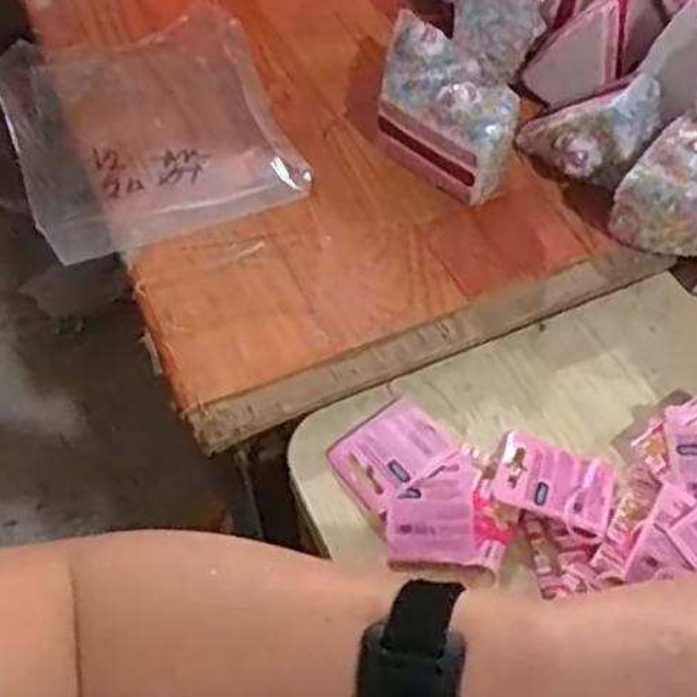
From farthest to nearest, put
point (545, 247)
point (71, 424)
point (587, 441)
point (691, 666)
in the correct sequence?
point (71, 424) > point (545, 247) > point (587, 441) > point (691, 666)

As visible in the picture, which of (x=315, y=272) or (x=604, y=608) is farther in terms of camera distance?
(x=315, y=272)

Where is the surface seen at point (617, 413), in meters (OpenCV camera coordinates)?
(0.153, 0.037, 0.488)

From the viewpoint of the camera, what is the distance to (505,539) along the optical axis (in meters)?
0.444

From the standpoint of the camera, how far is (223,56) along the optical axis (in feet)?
2.015

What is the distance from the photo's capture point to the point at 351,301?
1.659 ft

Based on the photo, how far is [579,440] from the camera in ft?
1.565

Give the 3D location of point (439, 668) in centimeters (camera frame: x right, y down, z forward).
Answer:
(3.1, 10.9, 29.2)

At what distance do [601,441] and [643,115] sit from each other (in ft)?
0.666

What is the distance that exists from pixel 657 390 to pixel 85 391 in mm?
1184

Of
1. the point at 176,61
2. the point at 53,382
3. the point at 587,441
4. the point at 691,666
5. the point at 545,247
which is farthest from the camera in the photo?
the point at 53,382

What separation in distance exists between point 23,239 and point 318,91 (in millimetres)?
968

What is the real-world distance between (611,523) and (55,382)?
123.0cm

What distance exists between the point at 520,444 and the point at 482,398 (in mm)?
36

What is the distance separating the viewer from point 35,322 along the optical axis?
1426mm

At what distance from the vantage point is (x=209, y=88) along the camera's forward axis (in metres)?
0.614

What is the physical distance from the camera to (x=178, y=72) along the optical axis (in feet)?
2.020

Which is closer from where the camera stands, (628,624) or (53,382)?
(628,624)

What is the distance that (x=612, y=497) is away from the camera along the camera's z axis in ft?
1.481

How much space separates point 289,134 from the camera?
0.571m

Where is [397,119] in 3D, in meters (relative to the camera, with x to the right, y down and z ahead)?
(0.032, -0.151, 0.548)

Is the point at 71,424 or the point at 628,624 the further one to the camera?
the point at 71,424

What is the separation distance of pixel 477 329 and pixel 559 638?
242 mm
